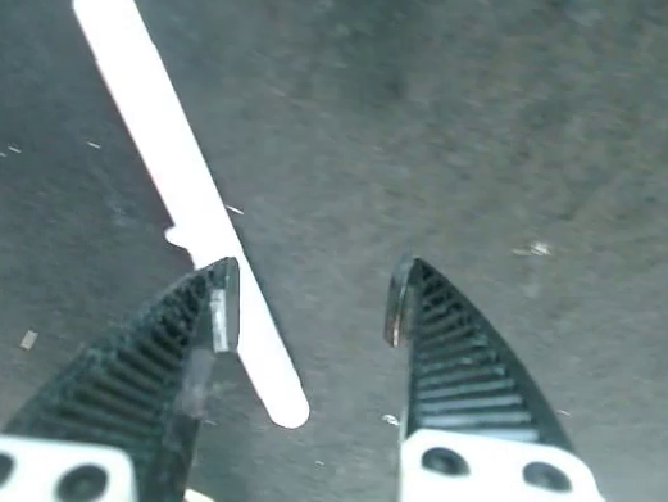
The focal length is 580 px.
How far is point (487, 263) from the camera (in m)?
0.177
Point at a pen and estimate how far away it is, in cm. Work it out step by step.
Location: (175, 162)
Endpoints: (169, 215), (219, 193)
Apparent size = √((219 − 169)² + (215 − 193)²) = 55 px
True size ≈ 1.6 cm
Depth = focal length × true size ÷ apparent size = 580 × 1.6 ÷ 55 = 16.9 cm
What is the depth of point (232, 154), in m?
0.165
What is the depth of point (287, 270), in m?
0.181
